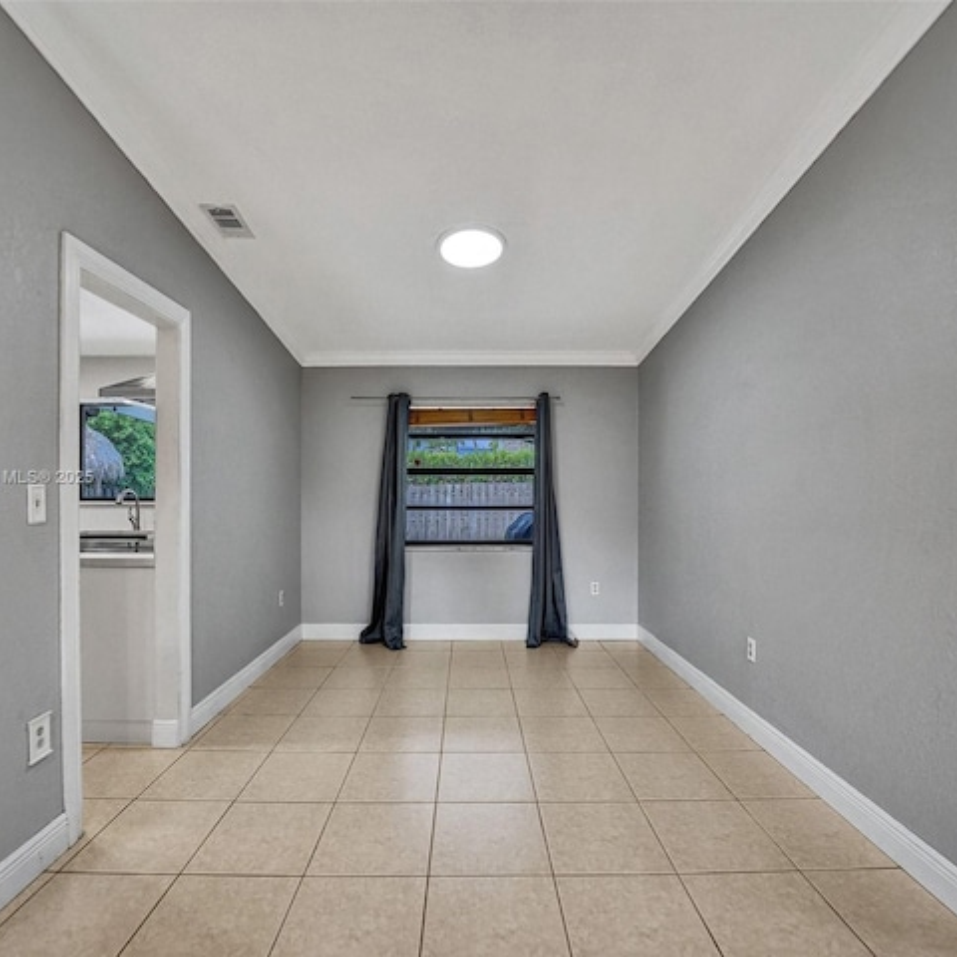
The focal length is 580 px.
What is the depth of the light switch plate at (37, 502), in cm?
169.0
